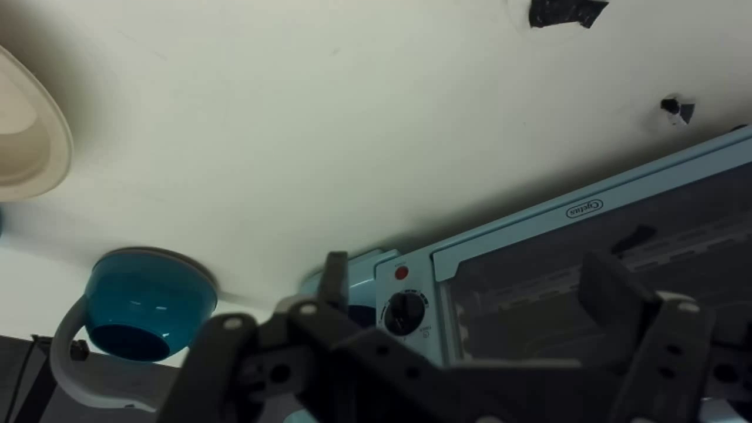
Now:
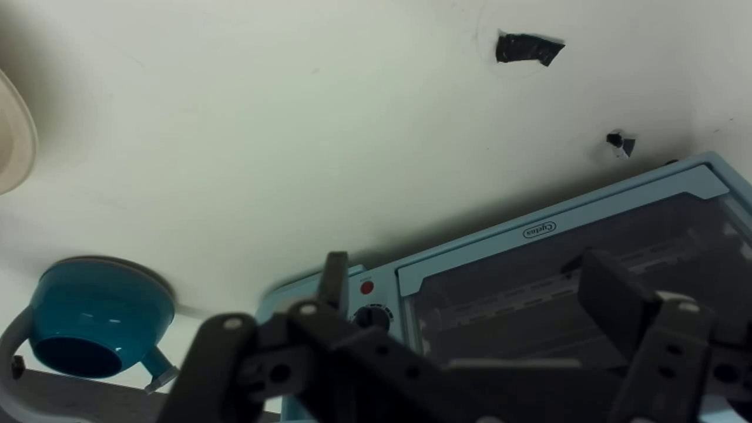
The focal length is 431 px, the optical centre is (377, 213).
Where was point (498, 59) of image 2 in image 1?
[532, 24]
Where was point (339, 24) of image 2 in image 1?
[357, 0]
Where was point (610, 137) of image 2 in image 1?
[664, 103]
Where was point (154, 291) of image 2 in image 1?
[196, 278]
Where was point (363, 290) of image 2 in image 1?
[397, 276]
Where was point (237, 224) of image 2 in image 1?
[269, 212]
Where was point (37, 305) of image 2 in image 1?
[90, 294]
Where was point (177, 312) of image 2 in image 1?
[220, 299]
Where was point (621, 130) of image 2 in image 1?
[678, 94]
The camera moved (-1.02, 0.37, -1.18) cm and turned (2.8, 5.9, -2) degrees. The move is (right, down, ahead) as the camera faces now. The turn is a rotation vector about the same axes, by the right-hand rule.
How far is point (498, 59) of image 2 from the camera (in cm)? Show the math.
In image 1: (532, 24)
Lens distortion: small
Without the rotation = (532, 24) rotated by (-2.8, -5.9, 2) degrees = (487, 58)
Disparity in x = 487 − 498 = -11 px
Pixels from centre = 487 − 377 = 110 px
Depth = (focal length × move right − pixels from centre × move ahead) / disparity = (431 × (-1.02) − 110 × (-1.18)) / (-11) = (-439.62 − (-129.8)) / (-11) = -309.82 / (-11) = 28.2 cm
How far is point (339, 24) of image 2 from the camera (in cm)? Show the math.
In image 1: (357, 0)
Lens distortion: small
Without the rotation = (357, 0) rotated by (-2.8, -5.9, 2) degrees = (320, 22)
Disparity in x = 320 − 339 = -19 px
Pixels from centre = 320 − 377 = -57 px
Depth = (focal length × move right − pixels from centre × move ahead) / disparity = (431 × (-1.02) − (-57) × (-1.18)) / (-19) = (-439.62 − 67.26) / (-19) = -506.88 / (-19) = 26.7 cm
